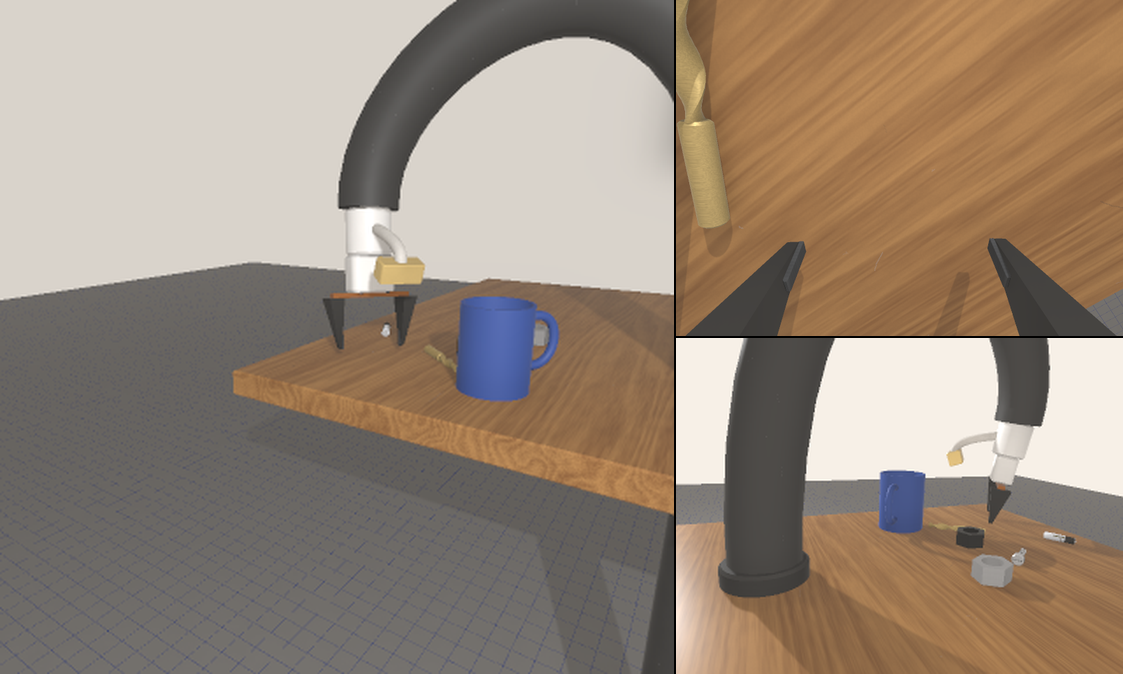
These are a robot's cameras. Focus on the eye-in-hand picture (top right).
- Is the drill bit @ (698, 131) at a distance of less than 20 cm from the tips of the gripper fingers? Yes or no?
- Yes
